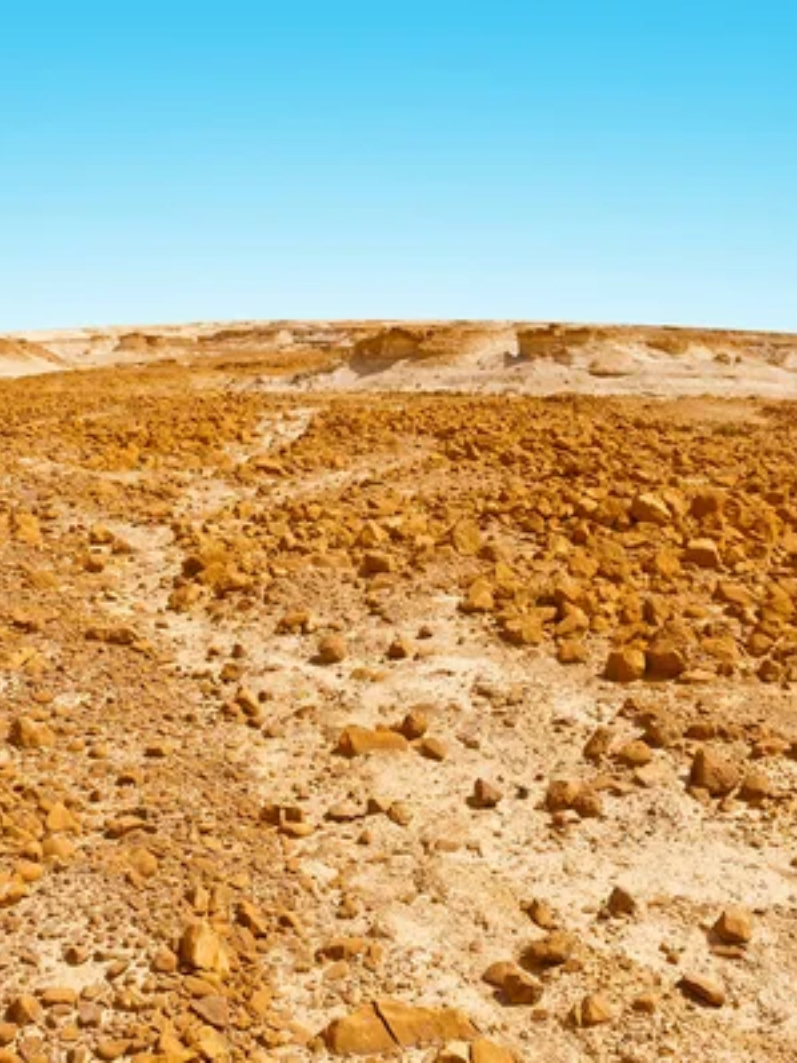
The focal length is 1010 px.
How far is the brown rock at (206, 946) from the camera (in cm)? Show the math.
Opposite edges: (203, 919), (203, 974)
Actual size ≈ 20.0 cm
Apparent size = 974 − 919 = 55 px
Distance = focal length × actual size ÷ apparent size = 1010 × 20.0 ÷ 55 = 367.3 cm
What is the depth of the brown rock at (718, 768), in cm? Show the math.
Opposite edges: (689, 773), (742, 773)
Actual size ≈ 26.7 cm
Apparent size = 742 − 689 = 53 px
Distance = focal length × actual size ÷ apparent size = 1010 × 26.7 ÷ 53 = 508.8 cm
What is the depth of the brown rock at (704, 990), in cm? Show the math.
Opposite edges: (677, 982), (726, 1002)
Actual size ≈ 19.5 cm
Apparent size = √((726 − 677)² + (1002 − 982)²) = 53 px
Distance = focal length × actual size ÷ apparent size = 1010 × 19.5 ÷ 53 = 371.6 cm
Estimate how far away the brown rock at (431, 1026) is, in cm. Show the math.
Opposite edges: (378, 1018), (477, 1031)
Actual size ≈ 34.6 cm
Apparent size = √((477 − 378)² + (1031 − 1018)²) = 100 px
Distance = focal length × actual size ÷ apparent size = 1010 × 34.6 ÷ 100 = 349.5 cm
